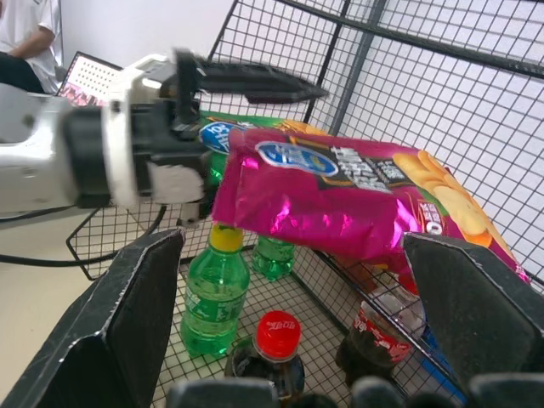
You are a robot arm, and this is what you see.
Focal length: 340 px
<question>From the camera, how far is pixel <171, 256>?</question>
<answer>9.0 centimeters.</answer>
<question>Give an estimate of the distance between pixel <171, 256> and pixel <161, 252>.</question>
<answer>0.7 centimeters.</answer>
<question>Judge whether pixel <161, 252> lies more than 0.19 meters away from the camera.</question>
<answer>No.</answer>
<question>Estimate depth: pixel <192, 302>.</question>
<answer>34.2 centimeters.</answer>
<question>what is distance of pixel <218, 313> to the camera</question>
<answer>34.7 centimeters.</answer>
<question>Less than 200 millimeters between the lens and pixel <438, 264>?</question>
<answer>Yes.</answer>
